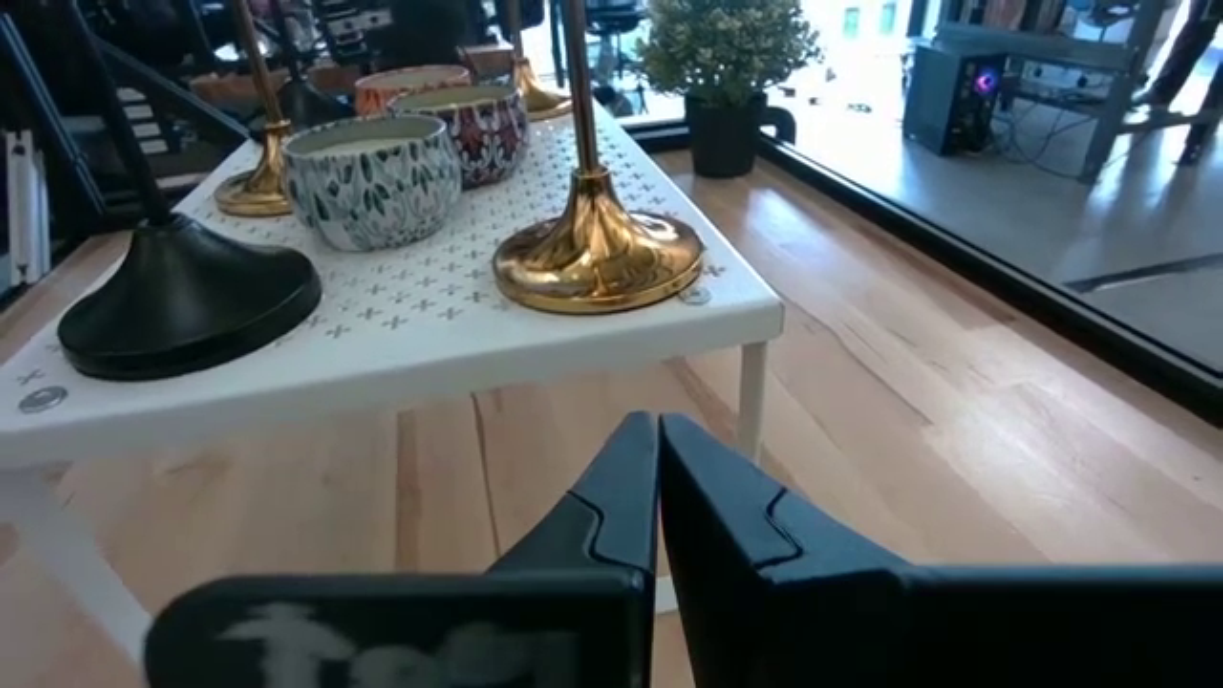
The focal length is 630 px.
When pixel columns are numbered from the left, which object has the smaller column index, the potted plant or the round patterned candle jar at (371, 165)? The round patterned candle jar
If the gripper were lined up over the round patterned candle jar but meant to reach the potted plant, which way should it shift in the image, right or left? Right
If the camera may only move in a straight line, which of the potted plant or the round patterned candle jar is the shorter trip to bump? The round patterned candle jar
